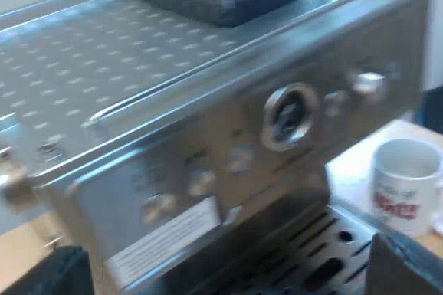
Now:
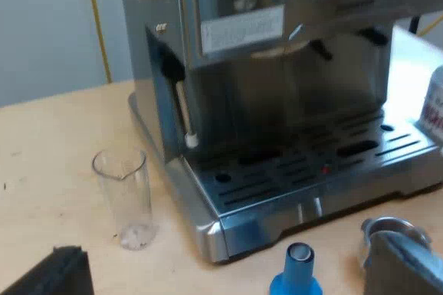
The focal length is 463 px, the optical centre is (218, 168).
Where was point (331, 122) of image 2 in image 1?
[284, 242]
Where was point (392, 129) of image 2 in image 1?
[352, 236]
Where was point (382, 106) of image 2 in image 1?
[330, 206]
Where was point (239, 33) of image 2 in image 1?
[162, 247]
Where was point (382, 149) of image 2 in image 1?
[350, 269]
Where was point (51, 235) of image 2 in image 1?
out of view
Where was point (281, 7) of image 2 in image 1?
[210, 197]
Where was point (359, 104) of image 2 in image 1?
[307, 209]
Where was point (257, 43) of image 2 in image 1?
[188, 246]
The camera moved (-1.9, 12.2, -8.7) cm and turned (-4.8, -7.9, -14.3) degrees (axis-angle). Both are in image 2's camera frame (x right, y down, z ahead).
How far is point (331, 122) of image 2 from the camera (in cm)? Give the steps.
Match in image 1: (284, 242)
Lens distortion: small
With the camera's turn undone = (284, 242) rotated by (4.8, 7.9, 14.3) degrees = (333, 227)
Parallax in y = 227 − 122 = 105 px
Pixels from centre = 227 − 168 = 59 px
Depth = (focal length × move down − pixels from centre × move ahead) ÷ parallax = (463 × 12.2 − 59 × (-8.7)) ÷ 105 = (5648.6 − (-513.3)) ÷ 105 = 6161.9 ÷ 105 = 58.7 cm
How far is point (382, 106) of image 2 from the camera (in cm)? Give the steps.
Match in image 1: (330, 206)
Lens distortion: small
With the camera's turn undone = (330, 206) rotated by (4.8, 7.9, 14.3) degrees = (390, 204)
Parallax in y = 204 − 106 = 98 px
Pixels from centre = 204 − 168 = 36 px
Depth = (focal length × move down − pixels from centre × move ahead) ÷ parallax = (463 × 12.2 − 36 × (-8.7)) ÷ 98 = (5648.6 − (-313.2)) ÷ 98 = 5961.8 ÷ 98 = 60.8 cm
